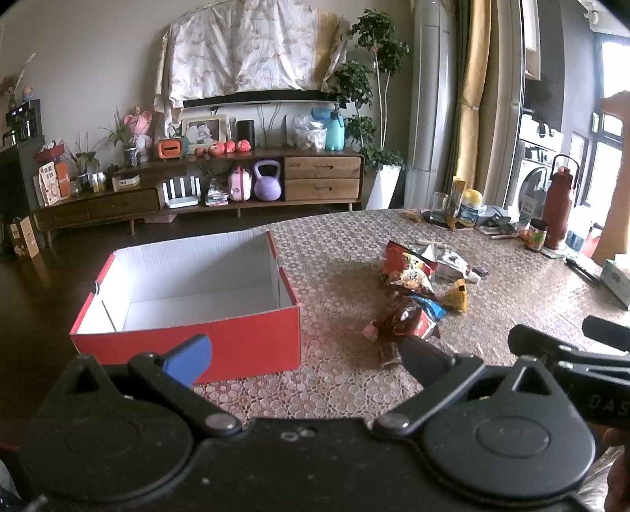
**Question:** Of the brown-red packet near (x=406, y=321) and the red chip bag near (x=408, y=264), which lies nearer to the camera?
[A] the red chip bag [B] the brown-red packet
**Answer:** B

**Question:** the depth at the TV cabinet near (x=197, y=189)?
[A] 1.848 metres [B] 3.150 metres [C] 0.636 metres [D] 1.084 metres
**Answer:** A

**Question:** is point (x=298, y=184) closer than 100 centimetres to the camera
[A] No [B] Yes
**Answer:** A

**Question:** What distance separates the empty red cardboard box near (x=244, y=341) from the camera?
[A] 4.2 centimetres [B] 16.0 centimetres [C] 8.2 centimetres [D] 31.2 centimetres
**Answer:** D

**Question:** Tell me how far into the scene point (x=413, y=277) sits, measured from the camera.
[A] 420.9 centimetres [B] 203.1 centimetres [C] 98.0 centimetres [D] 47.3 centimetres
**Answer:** D

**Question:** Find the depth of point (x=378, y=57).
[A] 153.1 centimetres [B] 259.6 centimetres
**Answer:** A

